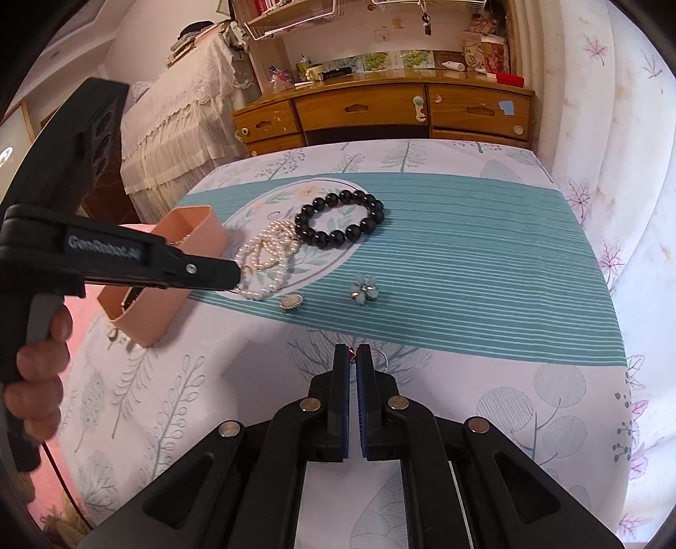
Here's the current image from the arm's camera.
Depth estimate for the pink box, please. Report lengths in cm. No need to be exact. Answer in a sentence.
It's roughly 24 centimetres from the lens.

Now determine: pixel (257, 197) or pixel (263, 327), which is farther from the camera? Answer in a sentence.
That would be pixel (257, 197).

